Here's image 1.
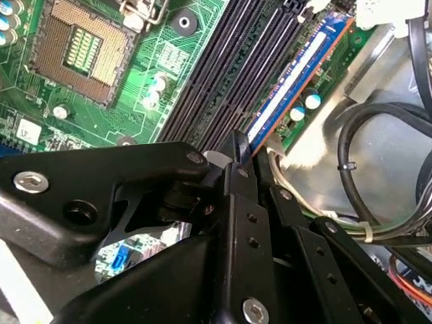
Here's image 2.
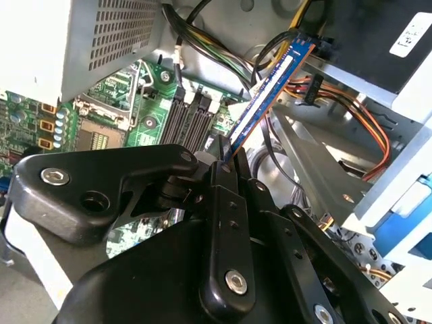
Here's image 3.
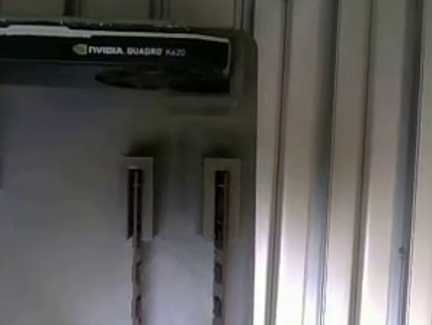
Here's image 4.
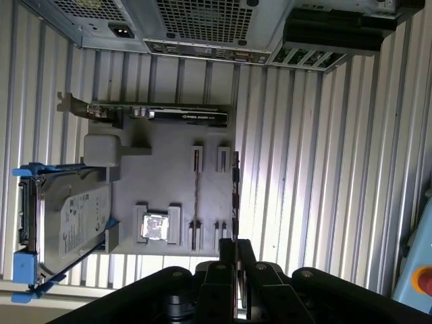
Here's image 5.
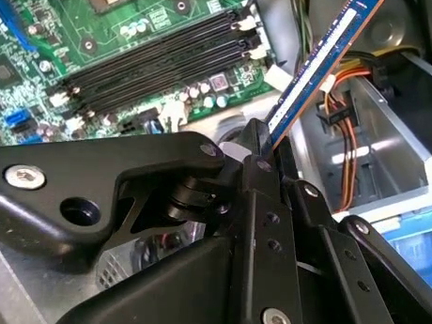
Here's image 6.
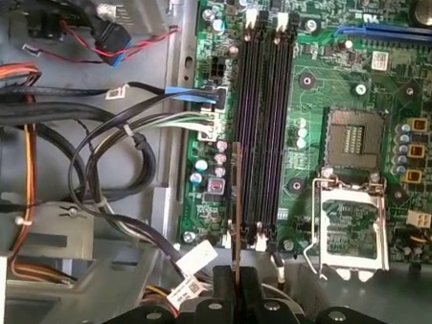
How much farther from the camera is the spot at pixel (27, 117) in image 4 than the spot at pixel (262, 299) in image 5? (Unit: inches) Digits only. 12.0
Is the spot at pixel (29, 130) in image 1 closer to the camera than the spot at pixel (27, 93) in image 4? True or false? True
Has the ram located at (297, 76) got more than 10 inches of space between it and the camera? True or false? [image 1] False
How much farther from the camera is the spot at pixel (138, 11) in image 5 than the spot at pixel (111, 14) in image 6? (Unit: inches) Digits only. 2.2
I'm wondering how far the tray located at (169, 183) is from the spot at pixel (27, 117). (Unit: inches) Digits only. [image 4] 8.7
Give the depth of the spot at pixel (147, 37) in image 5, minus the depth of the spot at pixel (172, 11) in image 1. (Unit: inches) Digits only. 4.6
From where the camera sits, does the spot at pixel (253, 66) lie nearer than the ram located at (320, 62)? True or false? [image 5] False
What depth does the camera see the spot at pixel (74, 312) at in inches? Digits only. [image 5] 2.3
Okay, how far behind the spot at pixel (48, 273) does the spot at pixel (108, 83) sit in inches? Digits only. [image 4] 5.1
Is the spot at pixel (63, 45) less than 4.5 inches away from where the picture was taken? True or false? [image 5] False
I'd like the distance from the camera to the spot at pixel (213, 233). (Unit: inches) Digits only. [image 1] 3.6
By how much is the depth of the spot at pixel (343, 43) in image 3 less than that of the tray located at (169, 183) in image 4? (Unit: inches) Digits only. 4.1
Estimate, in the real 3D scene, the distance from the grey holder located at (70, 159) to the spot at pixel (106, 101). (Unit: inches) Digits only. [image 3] 1.2
